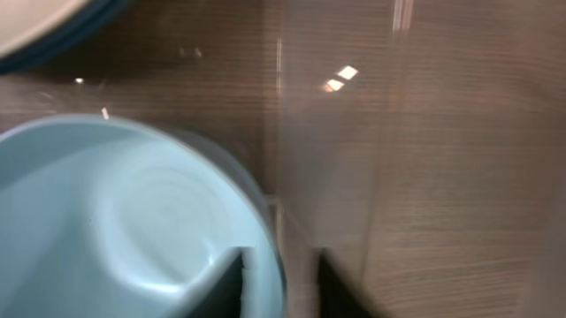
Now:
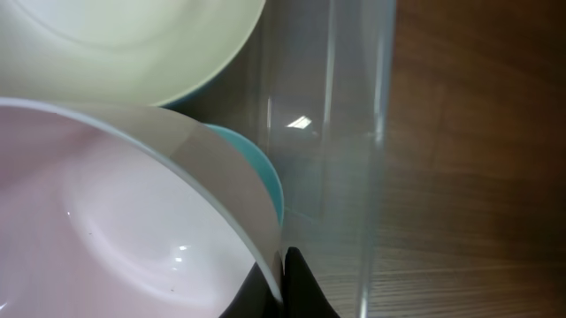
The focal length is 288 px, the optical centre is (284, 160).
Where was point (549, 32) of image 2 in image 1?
out of view
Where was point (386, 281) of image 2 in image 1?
[493, 273]
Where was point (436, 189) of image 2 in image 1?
out of view
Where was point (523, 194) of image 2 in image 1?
out of view
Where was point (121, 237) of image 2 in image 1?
out of view
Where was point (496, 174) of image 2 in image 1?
out of view
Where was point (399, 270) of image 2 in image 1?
[513, 258]
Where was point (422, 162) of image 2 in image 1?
out of view
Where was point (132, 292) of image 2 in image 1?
out of view
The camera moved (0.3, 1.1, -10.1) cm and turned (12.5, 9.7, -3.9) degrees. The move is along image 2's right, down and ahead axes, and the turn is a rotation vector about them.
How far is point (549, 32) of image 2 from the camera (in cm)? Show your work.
In image 1: out of view, so can't triangulate
Depth by eye: about 38.3 cm
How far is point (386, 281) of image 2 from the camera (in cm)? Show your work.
In image 1: (493, 273)
Lens distortion: small
Without the rotation = (493, 273) rotated by (-12.5, -9.7, 3.9) degrees = (435, 350)
Parallax in y = 350 - 281 = 69 px
Pixels from centre = 350 - 160 = 190 px
Depth = (focal length * move down - pixels from centre * move ahead) / parallax = (288 * 1.1 - 190 * (-10.1)) / 69 = (316.8 - (-1919)) / 69 = 2235.8 / 69 = 32.4 cm
